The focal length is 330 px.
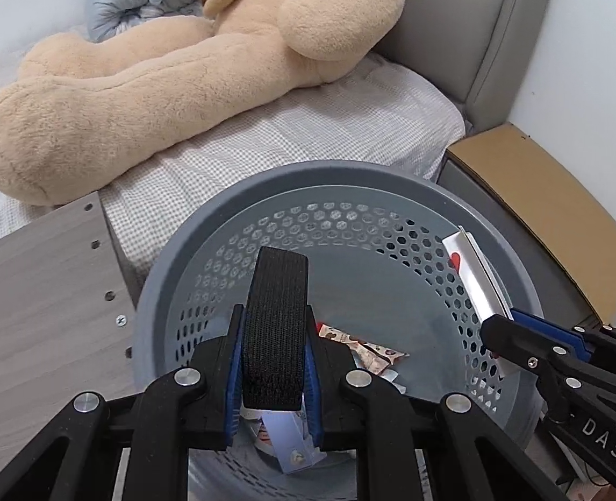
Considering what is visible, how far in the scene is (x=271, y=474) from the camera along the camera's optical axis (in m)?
0.249

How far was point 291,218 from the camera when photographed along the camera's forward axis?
0.278 meters

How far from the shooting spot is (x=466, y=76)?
2.084ft

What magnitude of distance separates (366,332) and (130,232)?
31.2 cm

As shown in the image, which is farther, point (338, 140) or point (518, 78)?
point (518, 78)

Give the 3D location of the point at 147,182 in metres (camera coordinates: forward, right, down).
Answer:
(0.408, -0.220, -0.093)

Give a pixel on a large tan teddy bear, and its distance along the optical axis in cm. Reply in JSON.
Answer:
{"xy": [217, 48], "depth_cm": 43.4}

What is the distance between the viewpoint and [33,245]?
0.206 metres

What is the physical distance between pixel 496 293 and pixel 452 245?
38mm

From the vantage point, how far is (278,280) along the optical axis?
0.118 metres

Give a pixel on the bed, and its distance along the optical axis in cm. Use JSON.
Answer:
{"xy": [326, 124], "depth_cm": 53.3}

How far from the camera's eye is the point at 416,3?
0.596 m

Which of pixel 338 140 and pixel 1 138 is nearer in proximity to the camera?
pixel 1 138

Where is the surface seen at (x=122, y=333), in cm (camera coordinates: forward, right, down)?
(18.3, -11.7, 5.5)

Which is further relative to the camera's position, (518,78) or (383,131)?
(518,78)

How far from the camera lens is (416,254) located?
0.292 metres

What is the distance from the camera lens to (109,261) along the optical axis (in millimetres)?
211

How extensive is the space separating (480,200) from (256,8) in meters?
0.575

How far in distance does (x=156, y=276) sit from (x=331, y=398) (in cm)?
14.4
